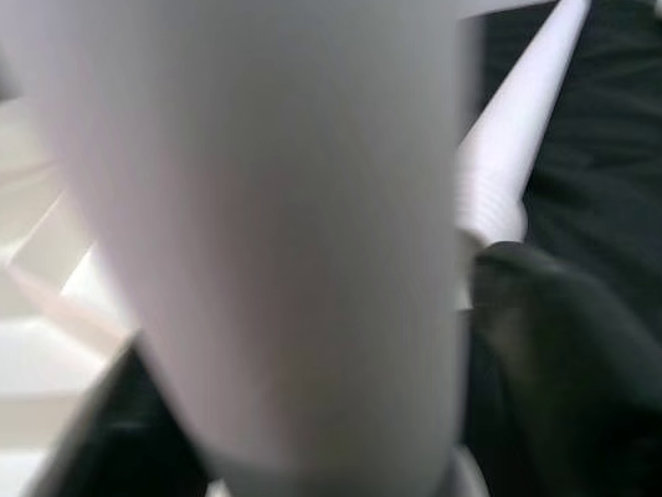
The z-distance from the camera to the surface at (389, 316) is 6 cm.
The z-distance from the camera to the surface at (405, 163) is 6 cm.
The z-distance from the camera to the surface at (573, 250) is 18 cm.
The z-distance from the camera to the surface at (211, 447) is 6 cm.
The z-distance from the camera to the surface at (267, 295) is 6 cm.
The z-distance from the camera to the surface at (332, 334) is 6 cm.
